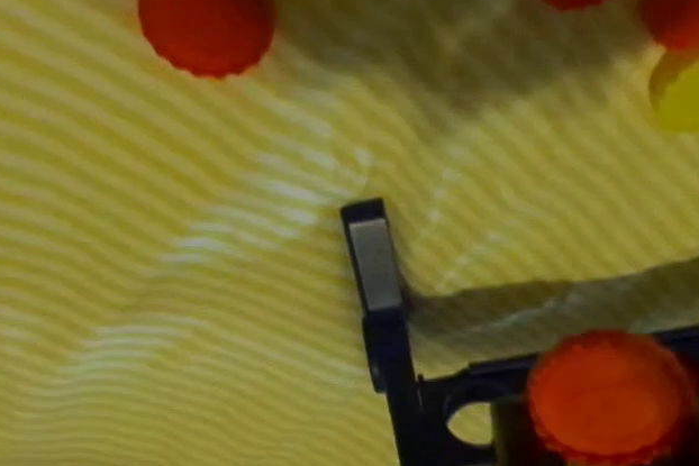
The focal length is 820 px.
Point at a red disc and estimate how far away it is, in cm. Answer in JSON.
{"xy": [208, 12], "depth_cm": 20.1}
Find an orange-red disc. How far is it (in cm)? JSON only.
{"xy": [607, 391], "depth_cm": 15.6}
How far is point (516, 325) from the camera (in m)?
0.332
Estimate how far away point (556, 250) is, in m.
0.302
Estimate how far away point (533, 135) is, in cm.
25.7
